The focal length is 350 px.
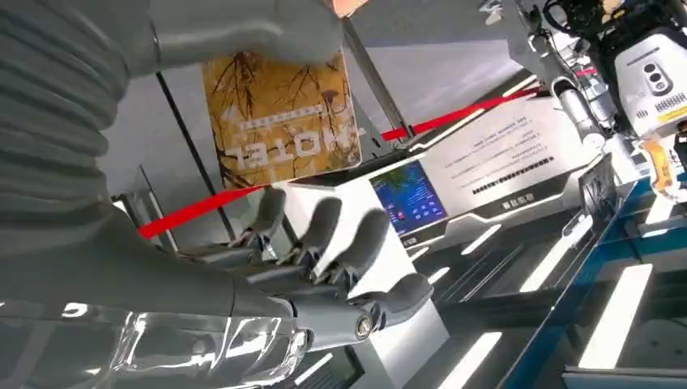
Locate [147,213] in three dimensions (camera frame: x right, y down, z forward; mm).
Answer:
(-1721, 138, 3040)

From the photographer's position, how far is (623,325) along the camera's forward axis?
2361 millimetres

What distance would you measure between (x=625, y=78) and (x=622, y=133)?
24.4 centimetres

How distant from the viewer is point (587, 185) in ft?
13.753

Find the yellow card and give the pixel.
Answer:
[279, 121]

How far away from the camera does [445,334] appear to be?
12.670ft

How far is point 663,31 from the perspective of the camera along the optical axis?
4.280ft

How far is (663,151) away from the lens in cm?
142.0

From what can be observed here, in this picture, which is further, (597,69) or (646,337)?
(646,337)

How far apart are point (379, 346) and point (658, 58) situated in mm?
3020

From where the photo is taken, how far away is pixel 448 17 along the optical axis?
293.7 centimetres

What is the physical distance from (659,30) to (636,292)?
7.055 ft

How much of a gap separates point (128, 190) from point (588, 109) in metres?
3.286

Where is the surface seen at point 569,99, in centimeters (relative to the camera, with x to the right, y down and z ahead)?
(105.8, -46.5, 163.7)

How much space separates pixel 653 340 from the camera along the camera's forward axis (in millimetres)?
2367

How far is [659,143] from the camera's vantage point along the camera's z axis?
4.702ft

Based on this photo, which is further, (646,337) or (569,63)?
(646,337)
